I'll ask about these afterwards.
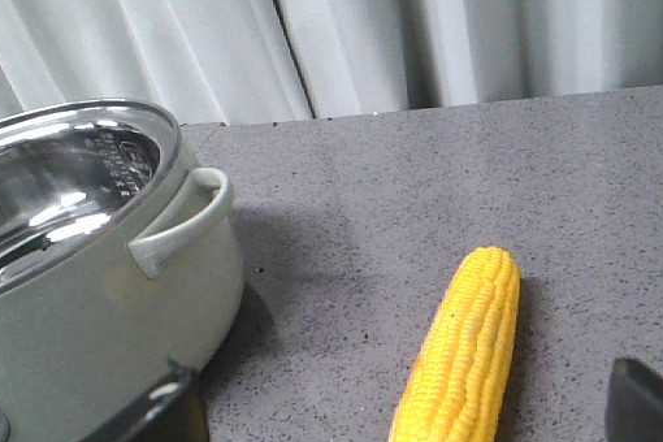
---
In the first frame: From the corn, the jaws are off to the left as seen in the photo.
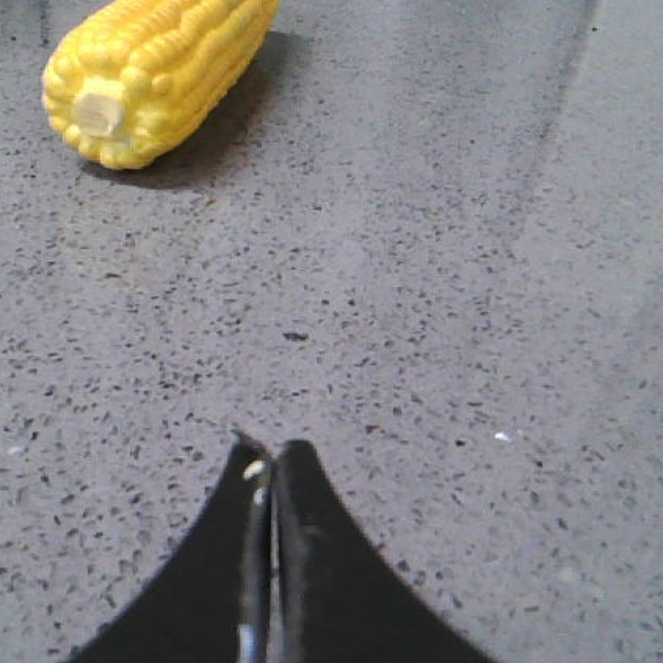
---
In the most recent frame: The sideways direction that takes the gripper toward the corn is left.
